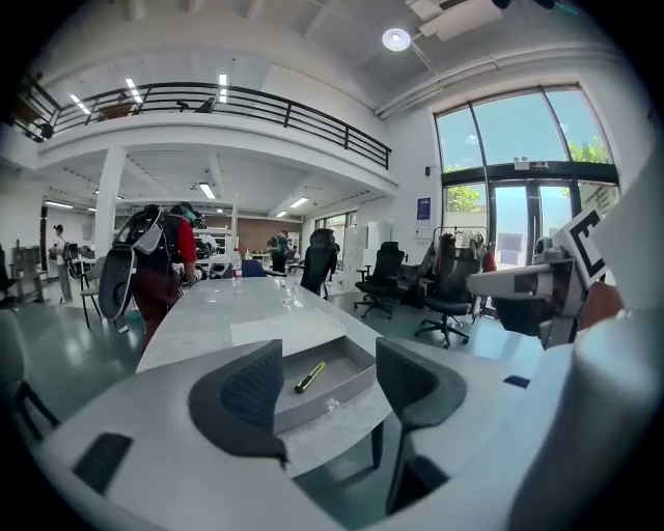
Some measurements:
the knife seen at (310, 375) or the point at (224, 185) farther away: the point at (224, 185)
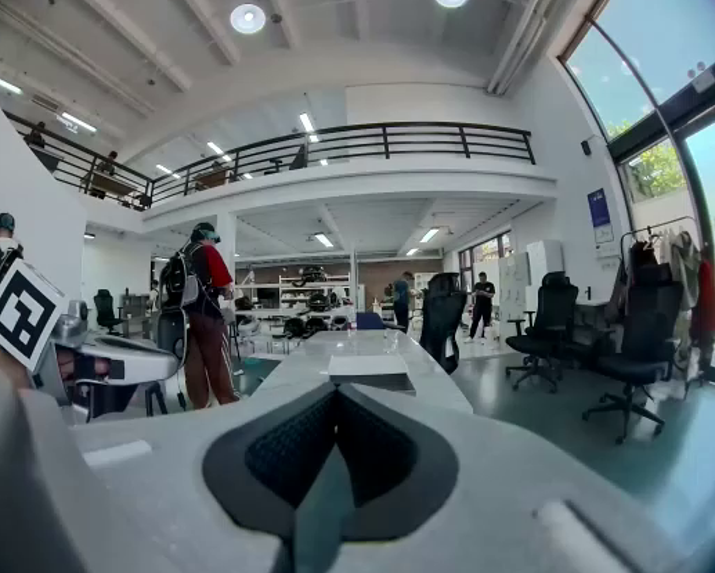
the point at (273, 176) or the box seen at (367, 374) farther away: the point at (273, 176)
